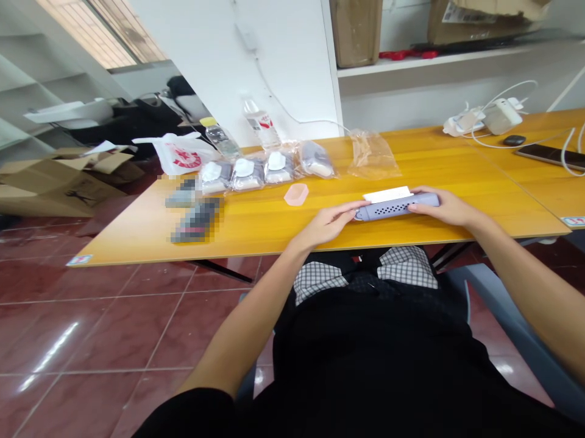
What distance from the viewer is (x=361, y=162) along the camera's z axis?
0.49 m

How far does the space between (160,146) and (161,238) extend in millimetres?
414

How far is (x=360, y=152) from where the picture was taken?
21.96 inches

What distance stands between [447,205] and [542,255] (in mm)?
1332

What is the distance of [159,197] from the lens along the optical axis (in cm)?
66.8

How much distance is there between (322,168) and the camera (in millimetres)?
497

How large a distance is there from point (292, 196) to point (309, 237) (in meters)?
0.18

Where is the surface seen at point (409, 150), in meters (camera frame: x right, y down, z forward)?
(0.351, -0.276, 0.522)

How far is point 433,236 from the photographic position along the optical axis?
0.32 meters

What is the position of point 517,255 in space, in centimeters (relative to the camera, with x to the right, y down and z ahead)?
(33.3, 7.3, 22.4)

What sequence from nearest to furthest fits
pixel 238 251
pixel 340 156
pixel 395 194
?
pixel 395 194, pixel 238 251, pixel 340 156

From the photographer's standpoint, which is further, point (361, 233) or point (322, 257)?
point (322, 257)

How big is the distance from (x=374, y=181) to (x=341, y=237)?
23.2 cm

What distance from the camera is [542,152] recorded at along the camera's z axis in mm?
444

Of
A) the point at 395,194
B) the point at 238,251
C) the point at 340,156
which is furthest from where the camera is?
the point at 340,156

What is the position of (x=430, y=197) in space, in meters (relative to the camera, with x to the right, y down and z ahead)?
(0.238, -0.049, 0.295)

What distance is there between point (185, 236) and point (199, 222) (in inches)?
2.21

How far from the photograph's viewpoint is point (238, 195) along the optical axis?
57.9cm

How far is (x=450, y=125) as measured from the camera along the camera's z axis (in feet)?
1.67

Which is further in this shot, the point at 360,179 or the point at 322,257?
the point at 322,257

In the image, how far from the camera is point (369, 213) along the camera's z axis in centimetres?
32.9

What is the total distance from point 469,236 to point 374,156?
1.138ft

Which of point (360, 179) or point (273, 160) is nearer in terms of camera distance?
point (360, 179)
